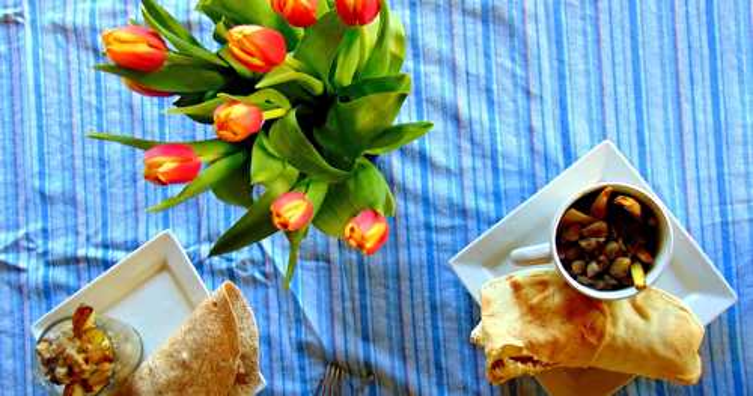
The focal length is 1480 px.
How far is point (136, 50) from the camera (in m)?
0.969
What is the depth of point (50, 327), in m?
1.214
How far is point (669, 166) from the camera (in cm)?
125.4
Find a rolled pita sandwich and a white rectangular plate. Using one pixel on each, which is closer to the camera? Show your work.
Rolled pita sandwich: pixel (583, 332), depth ≈ 114.6 cm
White rectangular plate: pixel (142, 292), depth ≈ 127.3 cm
Comparison: 114.6 < 127.3
Closer: rolled pita sandwich
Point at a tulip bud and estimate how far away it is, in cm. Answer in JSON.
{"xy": [136, 48], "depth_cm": 96.9}
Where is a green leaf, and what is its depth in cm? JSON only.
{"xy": [199, 146], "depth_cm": 102.9}
